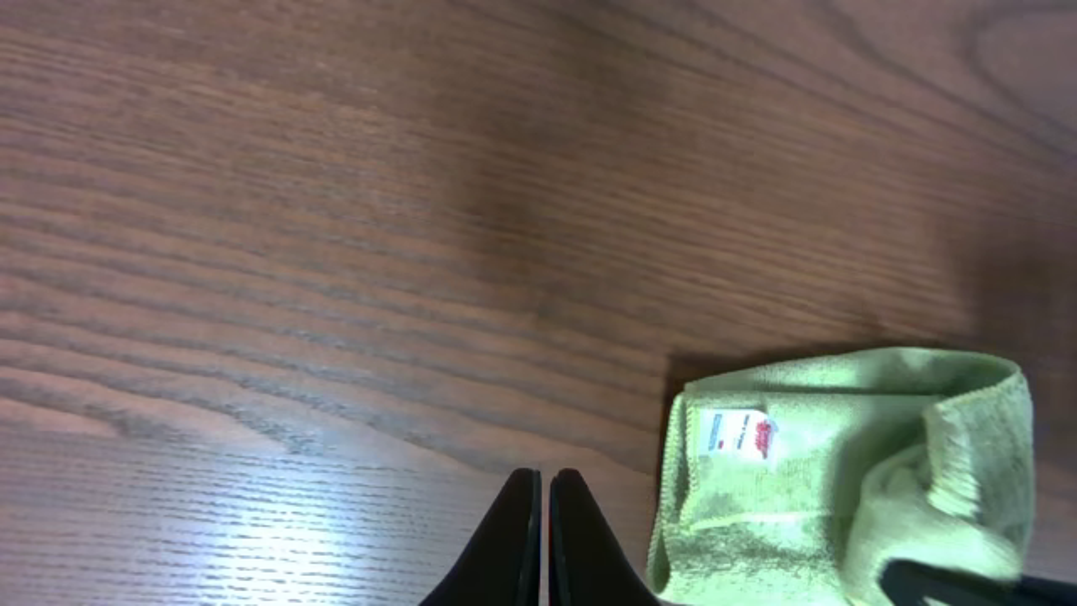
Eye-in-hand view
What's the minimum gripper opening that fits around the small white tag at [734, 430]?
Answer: I'd estimate 2.0cm.
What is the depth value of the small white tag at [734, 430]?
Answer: I'd estimate 23.6cm.
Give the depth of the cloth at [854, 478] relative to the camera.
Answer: I'd estimate 25.2cm.
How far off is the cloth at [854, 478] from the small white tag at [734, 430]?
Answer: The distance is about 6.9cm.
